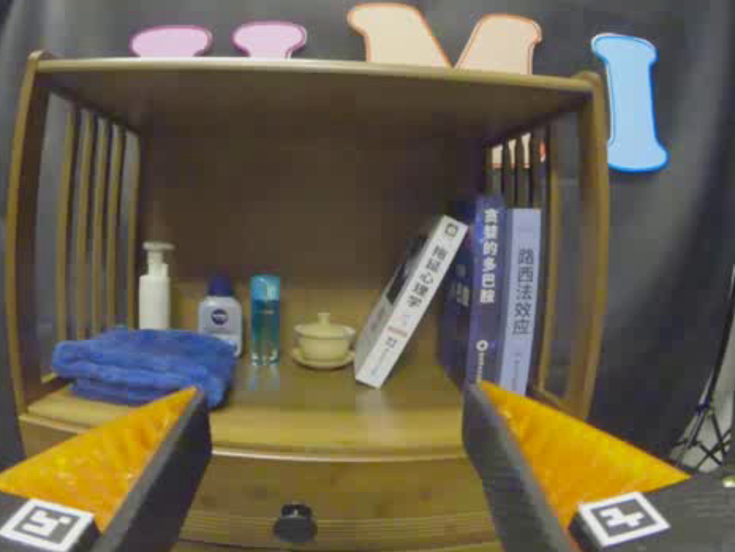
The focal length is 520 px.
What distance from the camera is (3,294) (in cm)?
71.6

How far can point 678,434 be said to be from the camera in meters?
1.019

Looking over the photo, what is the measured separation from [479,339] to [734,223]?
767mm

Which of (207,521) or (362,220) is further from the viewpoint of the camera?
(362,220)

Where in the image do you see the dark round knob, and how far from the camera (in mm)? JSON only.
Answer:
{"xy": [296, 521], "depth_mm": 406}

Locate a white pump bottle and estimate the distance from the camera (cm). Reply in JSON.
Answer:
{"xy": [154, 288], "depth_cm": 66.3}

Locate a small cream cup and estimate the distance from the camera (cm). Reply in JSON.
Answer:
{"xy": [326, 340], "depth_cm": 66.8}

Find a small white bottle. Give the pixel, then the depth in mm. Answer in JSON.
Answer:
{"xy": [222, 315], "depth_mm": 692}

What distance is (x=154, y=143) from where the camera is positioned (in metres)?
0.723

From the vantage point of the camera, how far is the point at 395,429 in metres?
0.489

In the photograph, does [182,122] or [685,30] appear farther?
[685,30]

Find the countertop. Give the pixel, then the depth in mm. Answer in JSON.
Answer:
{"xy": [331, 412], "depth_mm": 529}

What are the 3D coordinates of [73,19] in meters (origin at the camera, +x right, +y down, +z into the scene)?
(-0.512, -0.489, 0.684)

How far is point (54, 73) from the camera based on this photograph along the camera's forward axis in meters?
0.386

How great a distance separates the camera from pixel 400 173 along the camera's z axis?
76.7 cm

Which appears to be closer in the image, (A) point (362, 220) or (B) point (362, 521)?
(B) point (362, 521)

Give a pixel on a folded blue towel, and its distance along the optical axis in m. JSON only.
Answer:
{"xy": [146, 364], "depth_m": 0.478}

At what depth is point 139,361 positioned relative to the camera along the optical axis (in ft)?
1.575

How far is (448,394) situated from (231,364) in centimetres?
25.0

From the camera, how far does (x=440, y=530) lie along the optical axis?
1.455ft

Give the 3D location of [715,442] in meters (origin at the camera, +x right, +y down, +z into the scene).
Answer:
(0.930, 0.559, 1.100)

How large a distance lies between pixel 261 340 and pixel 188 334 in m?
0.111

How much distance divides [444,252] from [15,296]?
465 millimetres
